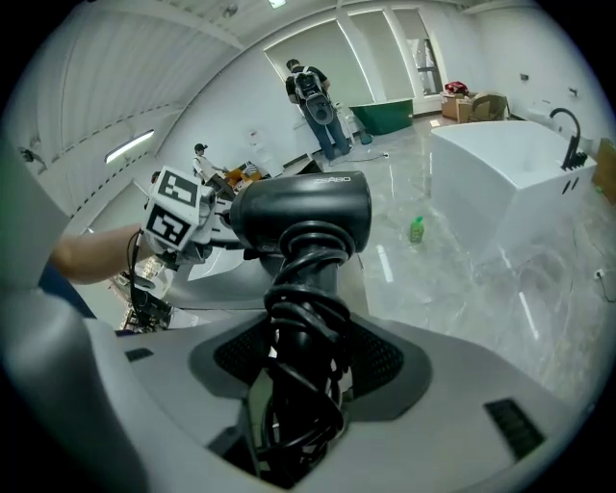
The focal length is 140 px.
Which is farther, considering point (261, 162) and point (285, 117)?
point (261, 162)

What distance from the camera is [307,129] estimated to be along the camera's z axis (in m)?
2.412

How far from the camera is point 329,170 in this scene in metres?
2.209

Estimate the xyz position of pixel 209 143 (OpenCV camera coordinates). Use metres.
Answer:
(-2.508, -2.541, 2.839)

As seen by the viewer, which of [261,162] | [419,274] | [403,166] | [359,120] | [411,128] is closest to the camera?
[419,274]

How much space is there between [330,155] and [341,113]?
89.8 centimetres

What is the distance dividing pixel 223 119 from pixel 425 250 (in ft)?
14.208

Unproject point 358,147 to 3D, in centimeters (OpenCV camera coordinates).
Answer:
(93.1, -176.0, 230.0)

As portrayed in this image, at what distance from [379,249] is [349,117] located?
121.37 inches

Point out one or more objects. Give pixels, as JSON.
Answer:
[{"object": "black hair dryer", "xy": [302, 212]}]

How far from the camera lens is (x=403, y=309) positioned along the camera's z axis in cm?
71.1

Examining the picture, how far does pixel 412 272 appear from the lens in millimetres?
806

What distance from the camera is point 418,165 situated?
53.22 inches

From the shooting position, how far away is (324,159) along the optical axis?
2.611m

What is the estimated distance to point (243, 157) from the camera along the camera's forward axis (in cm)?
321.6

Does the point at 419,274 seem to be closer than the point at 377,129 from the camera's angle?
Yes

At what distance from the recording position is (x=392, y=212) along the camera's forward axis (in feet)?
3.785

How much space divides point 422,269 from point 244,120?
13.316ft
